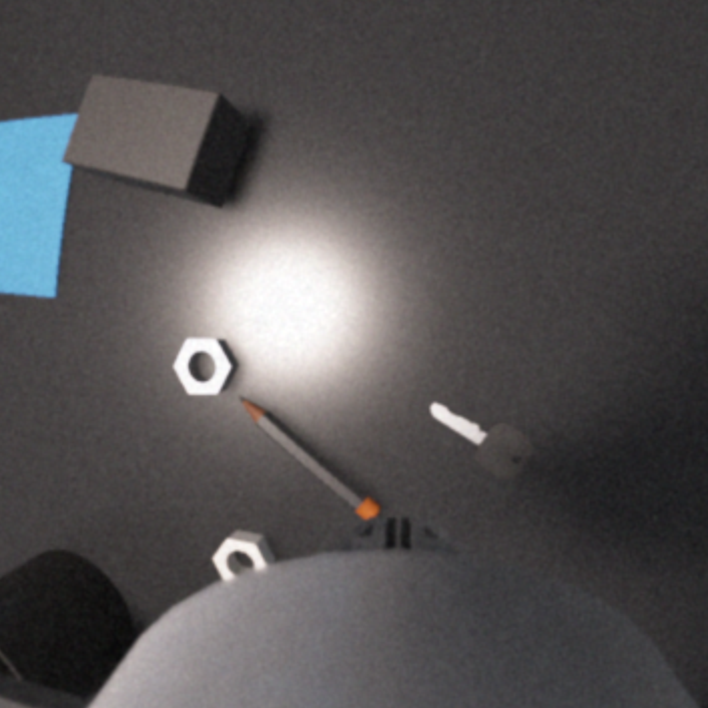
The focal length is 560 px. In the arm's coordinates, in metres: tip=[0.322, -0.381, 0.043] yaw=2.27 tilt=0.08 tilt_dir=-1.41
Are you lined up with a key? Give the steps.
Key: at (492, 444)
Going straight down, the gripper lands at: (418, 427)
Gap right in the image ≈ 0.035 m
Gap up in the image ≈ -0.007 m
Image right, in the arm's axes = (cos(yaw), sin(yaw)) = (cos(2.27), sin(2.27)) = (-0.644, 0.765)
Image up, in the arm's axes = (-sin(yaw), cos(yaw)) = (-0.765, -0.644)
Move = gap right × image right + gap up × image up = 0.035 × (-0.644, 0.765) + (-0.007) × (-0.765, -0.644) = (-0.017, 0.031) m
New position = tip + move = (0.322, -0.381) + (-0.017, 0.031) = (0.305, -0.350) m
Length of the move = √((-0.017)² + 0.031²) = 0.035 m
Lined up (within 0.02 m)? 0.035 ≥ 0.02, so no
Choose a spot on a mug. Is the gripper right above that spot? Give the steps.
Mug: at (37, 630)
Going straight down, the gripper lands at: (418, 427)
Gap right in the image ≈ -0.183 m
Gap up in the image ≈ -0.100 m
Image right, in the arm's axes = (cos(yaw), sin(yaw)) = (cos(2.27), sin(2.27)) = (-0.644, 0.765)
Image up, in the arm's axes = (-sin(yaw), cos(yaw)) = (-0.765, -0.644)
Move = gap right × image right + gap up × image up = -0.183 × (-0.644, 0.765) + (-0.100) × (-0.765, -0.644) = (0.194, -0.076) m
New position = tip + move = (0.322, -0.381) + (0.194, -0.076) = (0.516, -0.457) m
Length of the move = √(0.194² + (-0.076)²) = 0.208 m
Lined up (within 0.02 m)? 0.208 ≥ 0.02, so no
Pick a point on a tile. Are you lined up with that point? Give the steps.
Tile: at (11, 207)
Going straight down, the gripper lands at: (418, 427)
Gap right in the image ≈ -0.243 m
Gap up in the image ≈ 0.120 m
Image right, in the arm's axes = (cos(yaw), sin(yaw)) = (cos(2.27), sin(2.27)) = (-0.644, 0.765)
Image up, in the arm's axes = (-sin(yaw), cos(yaw)) = (-0.765, -0.644)
Move = gap right × image right + gap up × image up = -0.243 × (-0.644, 0.765) + 0.120 × (-0.765, -0.644) = (0.065, -0.263) m
New position = tip + move = (0.322, -0.381) + (0.065, -0.263) = (0.387, -0.644) m
Length of the move = √(0.065² + (-0.263)²) = 0.271 m
Lined up (within 0.02 m)? 0.271 ≥ 0.02, so no
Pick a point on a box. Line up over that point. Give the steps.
Box: at (159, 137)
Going straight down, the gripper lands at: (418, 427)
Gap right in the image ≈ -0.114 m
Gap up in the image ≈ 0.134 m
Image right, in the arm's axes = (cos(yaw), sin(yaw)) = (cos(2.27), sin(2.27)) = (-0.644, 0.765)
Image up, in the arm's axes = (-sin(yaw), cos(yaw)) = (-0.765, -0.644)
Move = gap right × image right + gap up × image up = -0.114 × (-0.644, 0.765) + 0.134 × (-0.765, -0.644) = (-0.029, -0.174) m
New position = tip + move = (0.322, -0.381) + (-0.029, -0.174) = (0.293, -0.555) m
Length of the move = √((-0.029)² + (-0.174)²) = 0.176 m
Lined up before the move (within 0.02 m)? 0.176 ≥ 0.02, so no
